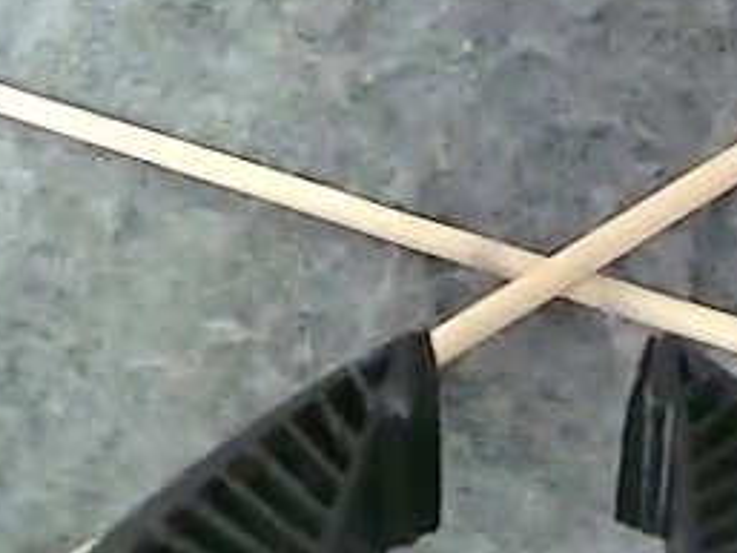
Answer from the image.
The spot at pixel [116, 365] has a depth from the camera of 24.4 cm.
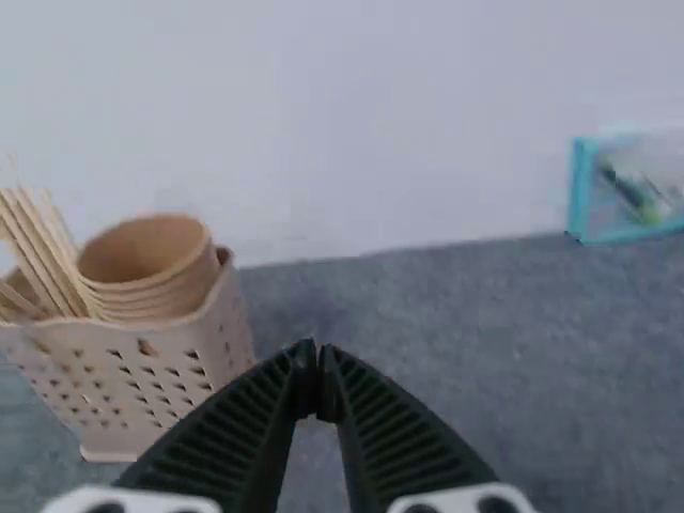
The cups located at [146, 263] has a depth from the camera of 33.5 cm.
